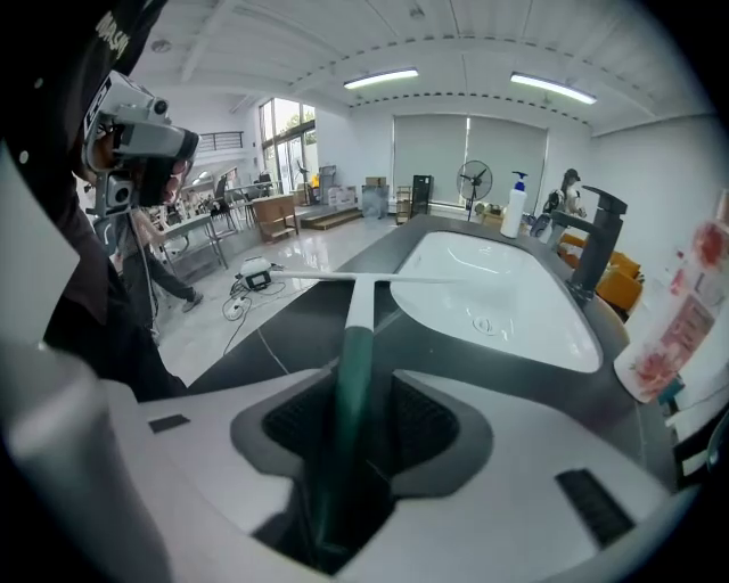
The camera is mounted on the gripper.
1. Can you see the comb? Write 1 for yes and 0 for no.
0
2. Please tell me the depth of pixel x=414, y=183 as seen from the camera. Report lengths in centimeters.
320
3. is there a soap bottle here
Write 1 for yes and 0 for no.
1
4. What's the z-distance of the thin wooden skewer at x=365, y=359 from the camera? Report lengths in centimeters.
no thin wooden skewer visible
